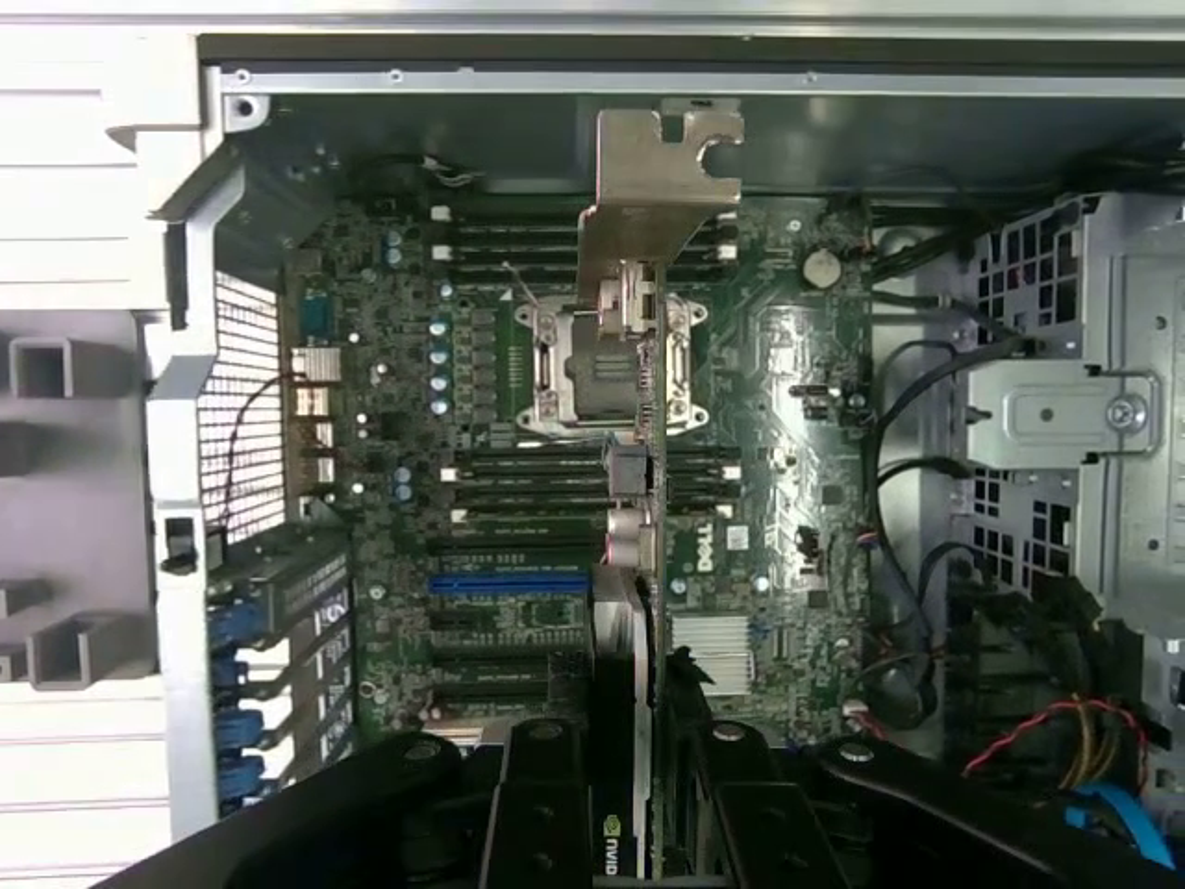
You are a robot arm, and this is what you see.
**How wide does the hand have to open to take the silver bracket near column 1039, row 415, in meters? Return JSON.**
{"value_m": 0.048}

